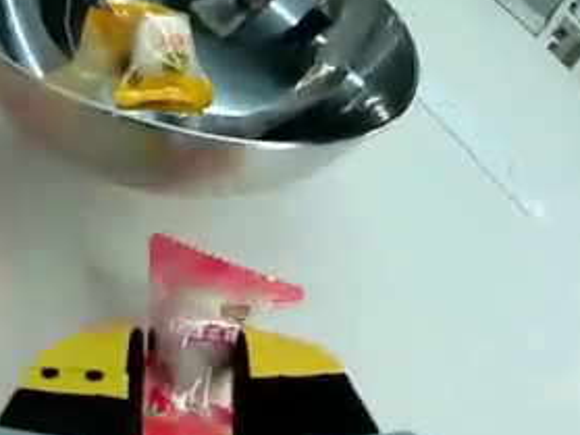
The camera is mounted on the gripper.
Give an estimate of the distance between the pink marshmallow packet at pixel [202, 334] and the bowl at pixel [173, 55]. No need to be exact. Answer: 15 cm or so.
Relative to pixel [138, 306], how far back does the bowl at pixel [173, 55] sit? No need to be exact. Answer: Roughly 5 cm.
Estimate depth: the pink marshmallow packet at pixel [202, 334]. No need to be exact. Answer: Close to 11 cm.
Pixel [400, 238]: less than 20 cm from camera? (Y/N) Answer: N
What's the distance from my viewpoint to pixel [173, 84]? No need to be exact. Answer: 21 cm.
